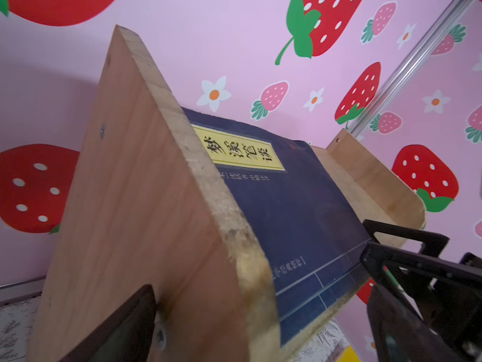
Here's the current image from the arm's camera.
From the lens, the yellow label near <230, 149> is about 19.9 centimetres away.
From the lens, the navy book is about 18.4 centimetres away.
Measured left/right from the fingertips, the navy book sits 4.1 centimetres right.
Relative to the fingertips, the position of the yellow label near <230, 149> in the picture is higher.
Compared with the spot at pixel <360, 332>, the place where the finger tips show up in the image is higher.
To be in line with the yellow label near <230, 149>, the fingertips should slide 2.6 centimetres left.
